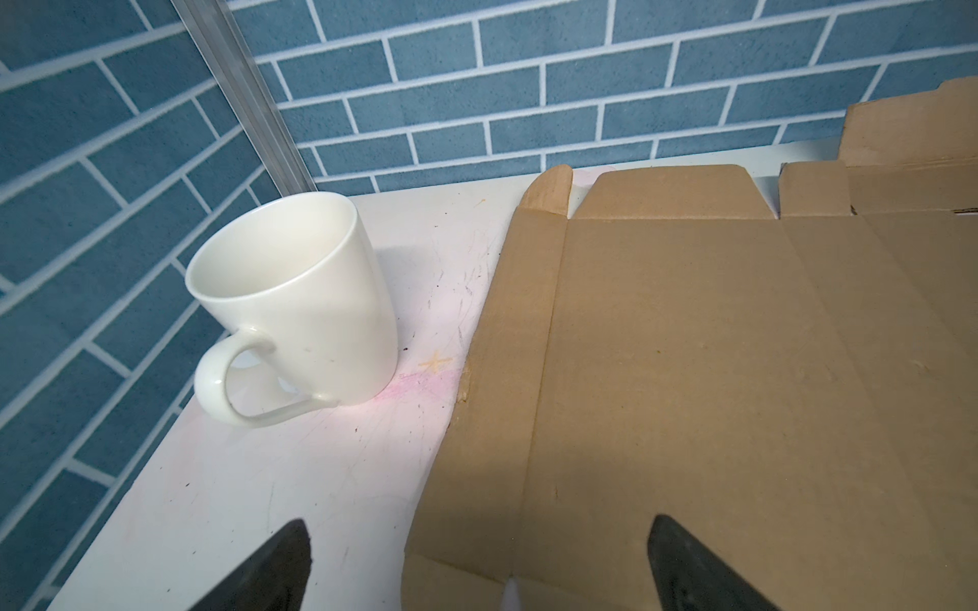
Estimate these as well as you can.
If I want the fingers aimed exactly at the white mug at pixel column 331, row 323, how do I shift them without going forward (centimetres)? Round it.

left by 7 cm; up by 2 cm

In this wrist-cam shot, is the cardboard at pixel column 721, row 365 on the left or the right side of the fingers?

right

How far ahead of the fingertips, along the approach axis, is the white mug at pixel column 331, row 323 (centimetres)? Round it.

9 cm

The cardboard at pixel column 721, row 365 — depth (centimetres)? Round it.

20 cm

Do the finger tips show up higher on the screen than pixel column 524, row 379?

no

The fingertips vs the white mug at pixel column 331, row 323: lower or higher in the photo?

lower

